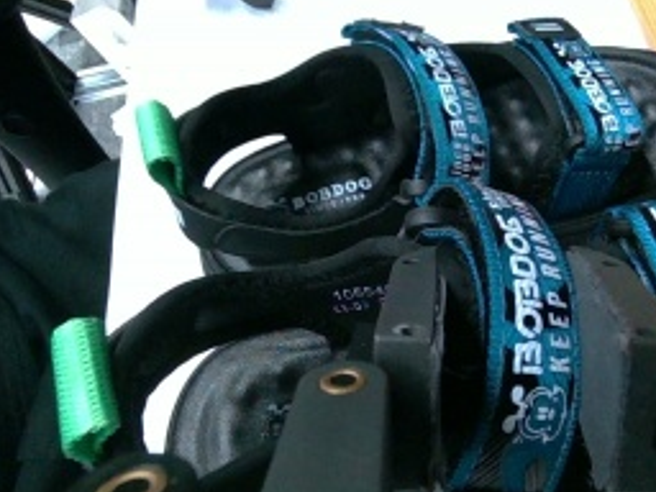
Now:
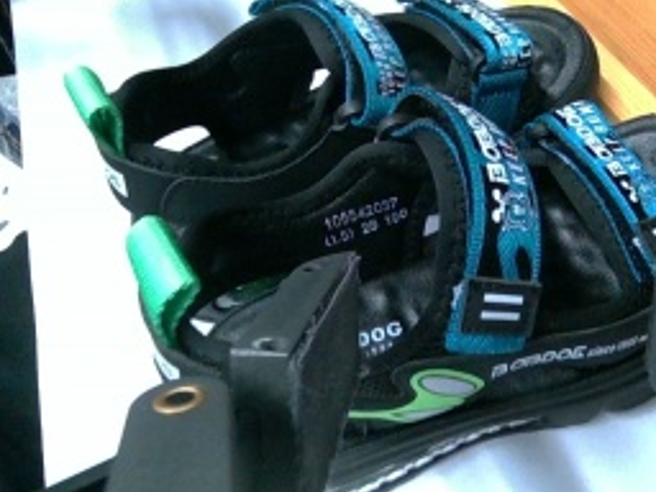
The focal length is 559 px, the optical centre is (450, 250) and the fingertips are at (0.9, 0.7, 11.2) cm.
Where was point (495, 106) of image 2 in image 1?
[587, 183]
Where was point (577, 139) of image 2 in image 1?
out of view
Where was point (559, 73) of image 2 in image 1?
out of view
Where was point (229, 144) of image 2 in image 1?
[305, 153]
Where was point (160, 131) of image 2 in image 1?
[237, 140]
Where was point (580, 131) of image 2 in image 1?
out of view
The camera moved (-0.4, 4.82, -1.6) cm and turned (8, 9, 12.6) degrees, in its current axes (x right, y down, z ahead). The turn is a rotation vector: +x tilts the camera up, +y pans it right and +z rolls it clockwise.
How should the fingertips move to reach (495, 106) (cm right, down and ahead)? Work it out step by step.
Match in image 1: (587, 183)
Lens distortion: small
With the camera's turn undone = (587, 183) rotated by (-8, -9, -12.6) degrees = (488, 244)
Parallax in y = 244 - 106 = 138 px
Pixels from centre = 244 - 250 = -6 px
Depth = (focal length * move down - pixels from centre * move ahead) / parallax = (559 * 4.82 - (-6) * (-1.6)) / 138 = (2694.38 - 9.6) / 138 = 2684.78 / 138 = 19.5 cm
Right of the camera = (x - centre x) * depth / focal length = (495 - 450) * 19.5 / 559 = 1.6 cm
Down from the camera = (y - centre y) * depth / focal length = (106 - 250) * 19.5 / 559 = -5.0 cm
Offset = (right, down, depth) - fingertips = (1.6, -5.0, 19.5) - (0.9, 0.7, 11.2) = (0.7, -5.7, 8.3) cm
Between the fingers? no
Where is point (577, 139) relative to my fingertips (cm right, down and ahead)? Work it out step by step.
Match in image 1: out of view, so can't triangulate
Depth ~ 15.7 cm
Right of the camera = (x - centre x) * depth / focal length = (577 - 450) * 15.7 / 559 = 3.6 cm
Down from the camera = (y - centre y) * depth / focal length = (139 - 250) * 15.7 / 559 = -3.1 cm
Offset = (right, down, depth) - fingertips = (3.6, -3.1, 15.7) - (0.9, 0.7, 11.2) = (2.7, -3.8, 4.5) cm
Between the fingers? no
